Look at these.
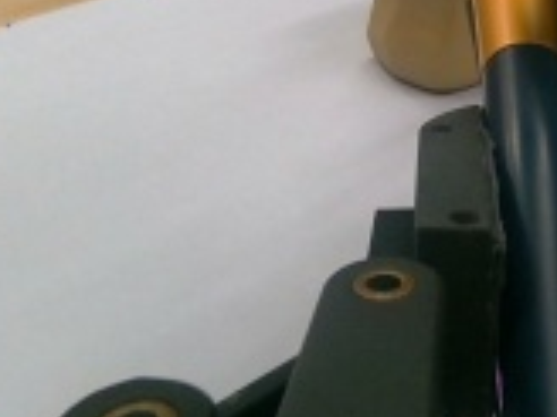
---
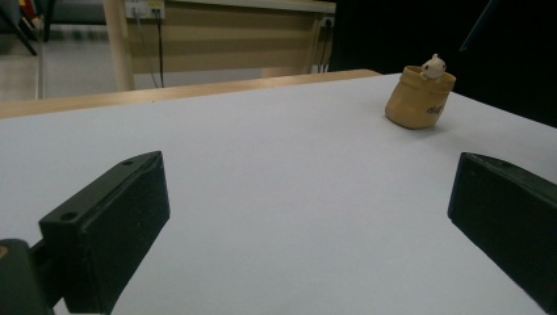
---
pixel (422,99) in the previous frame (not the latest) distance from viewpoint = 341 mm.
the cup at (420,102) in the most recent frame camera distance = 402 mm.
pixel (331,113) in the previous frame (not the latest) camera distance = 338 mm.
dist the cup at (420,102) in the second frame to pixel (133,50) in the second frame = 1438 mm.
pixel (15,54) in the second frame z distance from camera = 2465 mm.
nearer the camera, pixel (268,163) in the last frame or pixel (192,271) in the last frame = Pixel (192,271) in the last frame.
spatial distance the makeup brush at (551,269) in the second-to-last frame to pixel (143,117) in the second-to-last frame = 283 mm.
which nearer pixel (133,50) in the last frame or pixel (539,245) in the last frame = Pixel (539,245) in the last frame.
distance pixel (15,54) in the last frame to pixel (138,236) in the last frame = 3411 mm.
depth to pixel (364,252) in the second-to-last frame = 266 mm.
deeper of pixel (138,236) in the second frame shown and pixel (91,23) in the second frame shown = Pixel (91,23) in the second frame shown.
